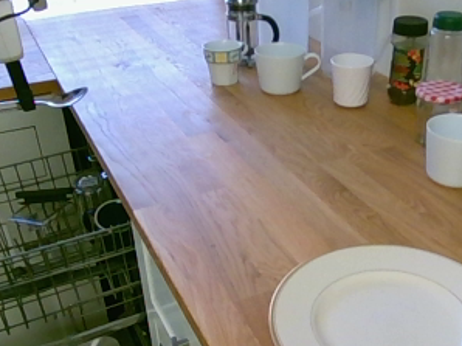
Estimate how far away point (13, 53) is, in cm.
78.1
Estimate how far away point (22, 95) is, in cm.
89.2
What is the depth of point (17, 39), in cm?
77.5
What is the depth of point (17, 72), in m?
0.868
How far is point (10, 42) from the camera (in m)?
0.773
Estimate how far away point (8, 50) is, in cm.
77.6
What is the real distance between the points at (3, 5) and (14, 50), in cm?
5.6
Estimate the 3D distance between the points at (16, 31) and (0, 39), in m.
0.022
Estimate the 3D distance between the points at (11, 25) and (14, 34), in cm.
1.2
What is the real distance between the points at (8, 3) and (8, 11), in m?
0.010
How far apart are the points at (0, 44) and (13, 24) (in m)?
0.031
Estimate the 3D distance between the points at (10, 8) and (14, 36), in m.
0.034
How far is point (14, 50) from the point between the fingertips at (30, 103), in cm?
14.7
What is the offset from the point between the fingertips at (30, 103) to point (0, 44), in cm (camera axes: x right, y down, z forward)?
2.7, -4.8, -14.5
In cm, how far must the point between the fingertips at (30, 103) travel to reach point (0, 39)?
15.9
